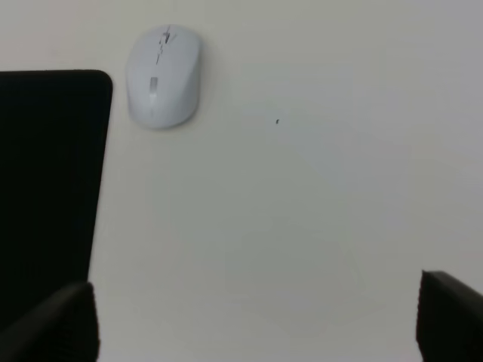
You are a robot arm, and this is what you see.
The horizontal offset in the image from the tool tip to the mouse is 0.066 m to the left.
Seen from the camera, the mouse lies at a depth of 0.373 m.
